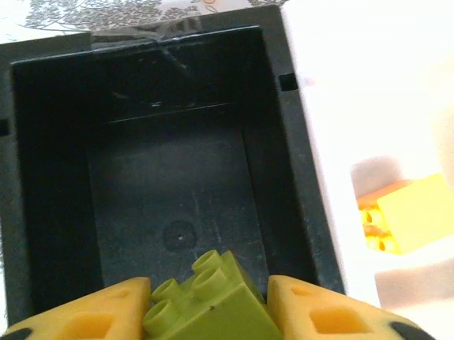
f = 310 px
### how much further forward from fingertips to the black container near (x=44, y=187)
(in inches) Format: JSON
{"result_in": 1.7}

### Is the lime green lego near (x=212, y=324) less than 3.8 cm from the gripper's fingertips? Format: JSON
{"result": true}

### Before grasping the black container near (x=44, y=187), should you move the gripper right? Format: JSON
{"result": false}

